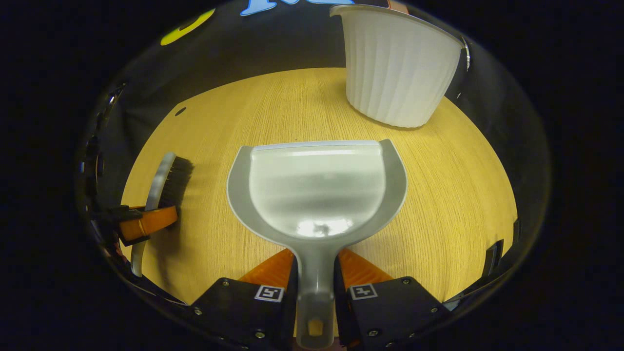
The range from the camera to the surface at (440, 221) is 156 millimeters.
When the surface at (220, 124) and the surface at (346, 185) are compared by distance to the camera, the closer is the surface at (346, 185).
Of the surface at (334, 198) and the surface at (218, 146), the more remote from the camera is the surface at (218, 146).
The grey dustpan at pixel (316, 189) has a depth from the camera of 178 millimeters.
The estimated distance from the grey dustpan at pixel (316, 189) to the surface at (346, 185) is 36 millimeters.
